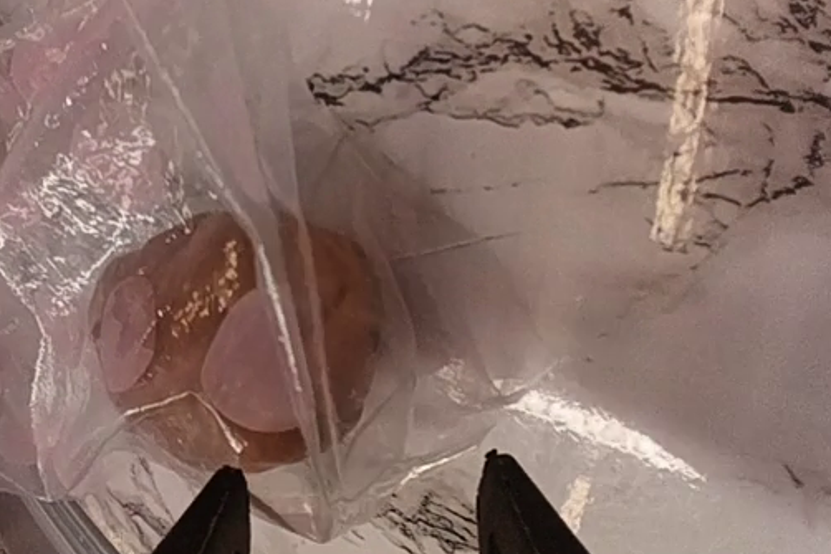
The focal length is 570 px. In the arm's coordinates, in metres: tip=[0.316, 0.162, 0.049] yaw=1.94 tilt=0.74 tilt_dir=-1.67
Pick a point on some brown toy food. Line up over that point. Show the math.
Brown toy food: at (174, 391)
Spot straight below the gripper: (471, 404)
Gap right in the image: about -0.033 m
Gap up in the image: about 0.015 m
Image right, in the arm's axes = (cos(yaw), sin(yaw)) = (cos(1.94), sin(1.94)) = (-0.361, 0.933)
Image up, in the arm's axes = (-sin(yaw), cos(yaw)) = (-0.933, -0.361)
Move = gap right * image right + gap up * image up = -0.033 * (-0.361, 0.933) + 0.015 * (-0.933, -0.361) = (-0.002, -0.036) m
Target = tip + move = (0.316, 0.162) + (-0.002, -0.036) = (0.314, 0.126) m
Length of the move = sqrt((-0.002)^2 + (-0.036)^2) = 0.036 m
Lined up before the move (within 0.02 m)? 0.036 >= 0.02, so no
